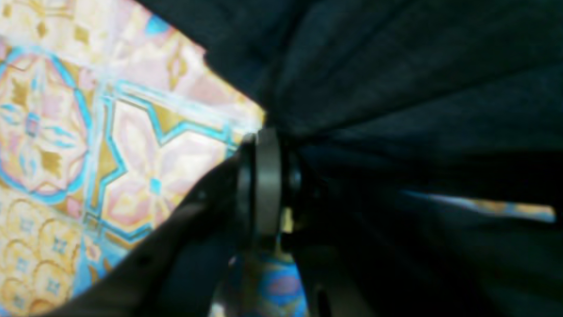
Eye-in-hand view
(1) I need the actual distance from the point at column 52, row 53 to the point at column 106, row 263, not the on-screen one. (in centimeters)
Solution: 10.2 cm
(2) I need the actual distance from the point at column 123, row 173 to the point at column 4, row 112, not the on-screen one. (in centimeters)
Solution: 8.5 cm
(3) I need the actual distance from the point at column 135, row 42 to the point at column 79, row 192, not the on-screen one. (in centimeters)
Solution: 7.8 cm
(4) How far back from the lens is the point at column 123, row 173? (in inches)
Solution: 4.8 in
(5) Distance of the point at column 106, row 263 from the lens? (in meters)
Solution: 0.134 m
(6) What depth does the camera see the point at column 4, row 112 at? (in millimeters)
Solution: 142 mm
